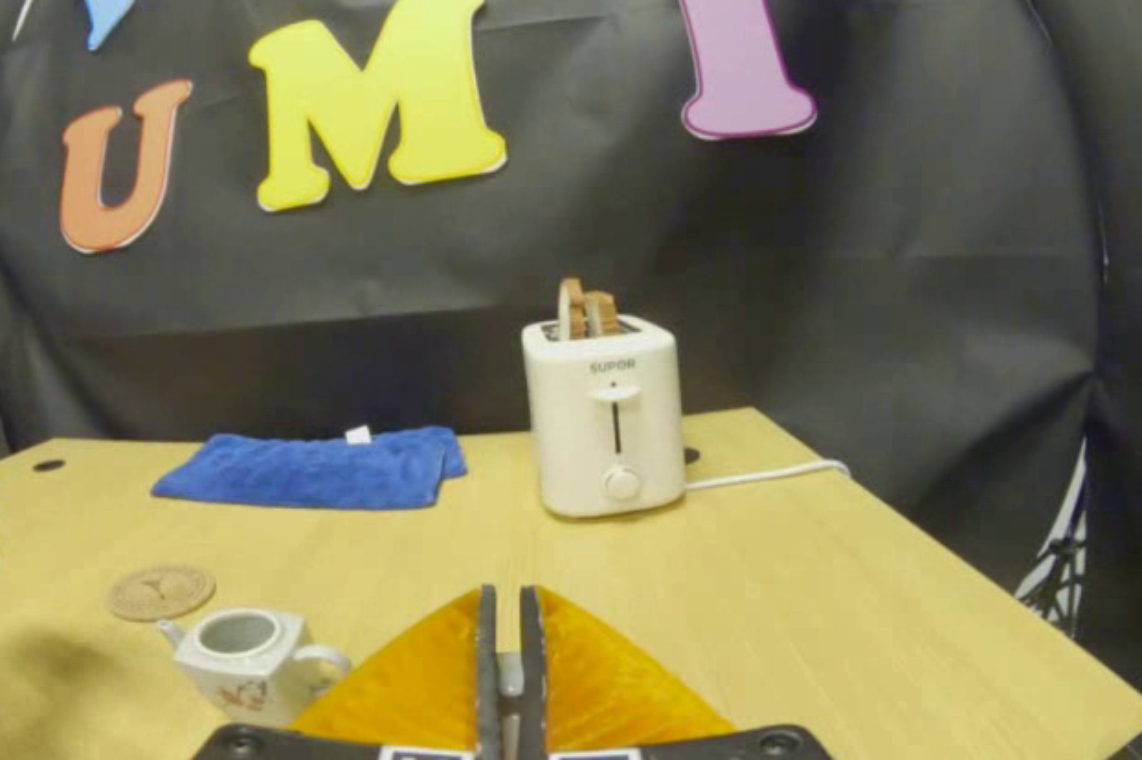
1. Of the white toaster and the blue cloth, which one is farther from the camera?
The blue cloth is the more distant one.
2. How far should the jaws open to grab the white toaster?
Best guess: 12.0 centimetres.
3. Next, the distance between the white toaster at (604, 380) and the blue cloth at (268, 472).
Roughly 39.5 centimetres in a straight line.
